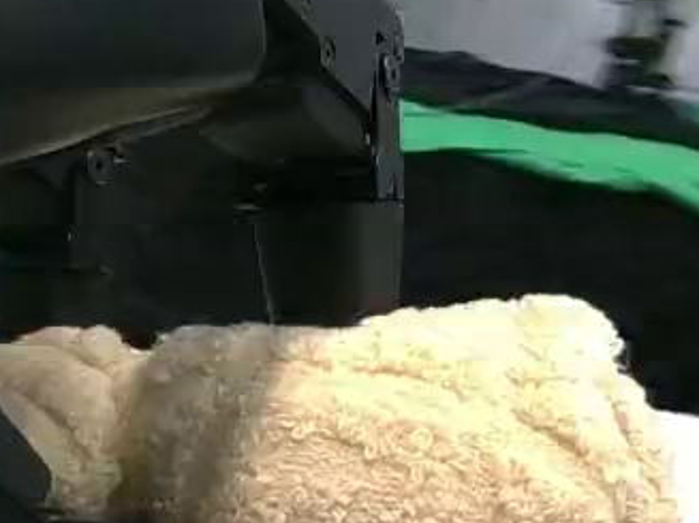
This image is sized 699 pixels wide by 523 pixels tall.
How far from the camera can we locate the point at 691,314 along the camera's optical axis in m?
0.789

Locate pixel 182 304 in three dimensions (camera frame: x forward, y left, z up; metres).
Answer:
(0.910, 0.183, -0.047)

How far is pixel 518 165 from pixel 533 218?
0.166ft

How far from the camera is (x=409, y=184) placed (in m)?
0.780

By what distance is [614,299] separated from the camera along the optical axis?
0.788m

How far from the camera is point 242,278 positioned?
89.9cm

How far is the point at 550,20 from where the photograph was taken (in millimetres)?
1524

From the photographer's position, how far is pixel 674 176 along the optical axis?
806mm

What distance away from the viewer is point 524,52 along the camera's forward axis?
1541mm

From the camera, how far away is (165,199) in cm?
88.1

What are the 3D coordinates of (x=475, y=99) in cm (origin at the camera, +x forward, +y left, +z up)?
(102.6, -14.7, 19.3)

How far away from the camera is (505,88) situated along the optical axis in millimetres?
1098

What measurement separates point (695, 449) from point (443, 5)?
116.6cm

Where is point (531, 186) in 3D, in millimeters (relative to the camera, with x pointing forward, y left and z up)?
(774, -161, 66)
